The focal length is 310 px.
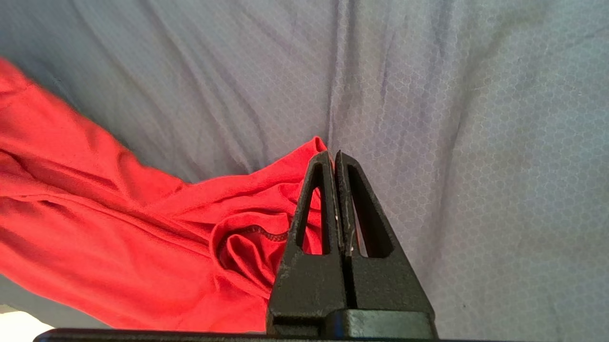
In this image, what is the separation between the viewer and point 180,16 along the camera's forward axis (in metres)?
0.37

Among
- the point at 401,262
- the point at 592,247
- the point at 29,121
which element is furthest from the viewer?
the point at 29,121

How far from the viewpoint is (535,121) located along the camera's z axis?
27.7 cm

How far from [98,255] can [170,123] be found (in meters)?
0.16

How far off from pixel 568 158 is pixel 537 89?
69 millimetres

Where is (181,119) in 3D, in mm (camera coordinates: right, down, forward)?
(-138, -59, 350)

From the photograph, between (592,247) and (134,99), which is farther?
(134,99)

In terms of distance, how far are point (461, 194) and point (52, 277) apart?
1.349 feet

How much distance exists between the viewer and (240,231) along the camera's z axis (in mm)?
276

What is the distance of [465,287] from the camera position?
0.865 ft

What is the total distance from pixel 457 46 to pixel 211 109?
26.7 centimetres

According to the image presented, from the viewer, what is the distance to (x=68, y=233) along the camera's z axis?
0.32 m

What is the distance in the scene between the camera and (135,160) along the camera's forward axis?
343 mm

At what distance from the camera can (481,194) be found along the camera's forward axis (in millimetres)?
275

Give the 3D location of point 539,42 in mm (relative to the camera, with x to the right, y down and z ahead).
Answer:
(227, -123, 291)

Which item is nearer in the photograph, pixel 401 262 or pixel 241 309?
pixel 401 262

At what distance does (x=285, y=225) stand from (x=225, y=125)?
5.52 inches

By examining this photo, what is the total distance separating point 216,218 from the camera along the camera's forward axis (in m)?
0.30

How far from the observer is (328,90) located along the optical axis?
1.051 feet

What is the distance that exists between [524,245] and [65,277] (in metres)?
0.44

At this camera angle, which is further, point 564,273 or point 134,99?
point 134,99

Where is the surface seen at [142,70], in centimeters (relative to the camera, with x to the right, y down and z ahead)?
(-19.4, -12.2, 36.9)

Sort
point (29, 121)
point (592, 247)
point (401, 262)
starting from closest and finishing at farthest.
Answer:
point (401, 262) → point (592, 247) → point (29, 121)
